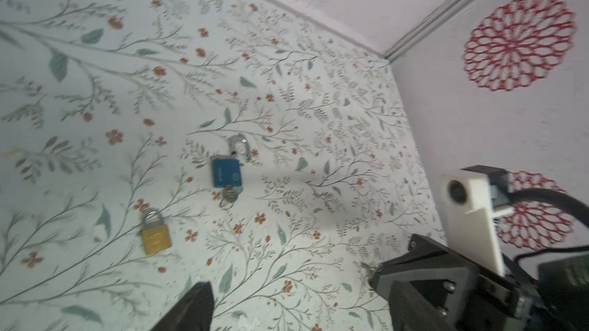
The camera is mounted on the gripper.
How far does the TCP still need to travel forward to reach the level of the small brass padlock at <156, 233> in mm? Roughly is fine. Digits only.

136

Check whether the end effector's approach axis comes within 51 mm of the blue padlock at <225, 163>.

No

How far left/right must the TCP travel to sit in line with the small brass padlock at <156, 233> in mm? Roughly is fine. Digits only. Positive means right.

-153

Is the blue padlock at <225, 163> beyond where the jaws end up after a 500 mm advance along their pointing direction?

No

